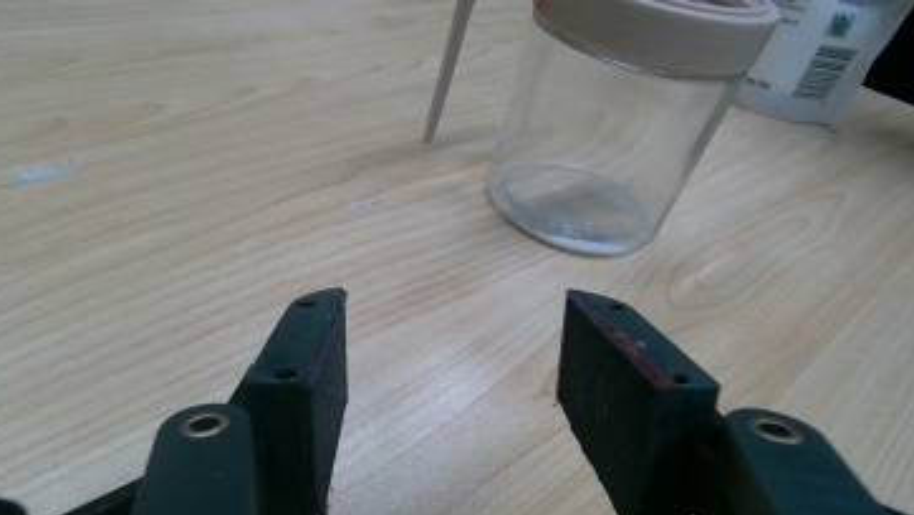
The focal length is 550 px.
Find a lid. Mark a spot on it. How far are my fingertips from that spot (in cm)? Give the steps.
Where the fingertips would meet: at (448, 339), depth ≈ 11.4 cm
Lid: at (685, 36), depth ≈ 16.2 cm
Forward = object depth − fingertip depth = 16.2 − 11.4 = 4.8 cm
Right of the fingertips ≈ 7.5 cm
Down from the fingertips ≈ -8.7 cm
Distance = √(forward² + right² + down²) = √(4.8² + 7.5² + (-8.7)²) = 12.4 cm
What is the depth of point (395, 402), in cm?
15.9
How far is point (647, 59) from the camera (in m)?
0.17
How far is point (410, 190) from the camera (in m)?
0.24
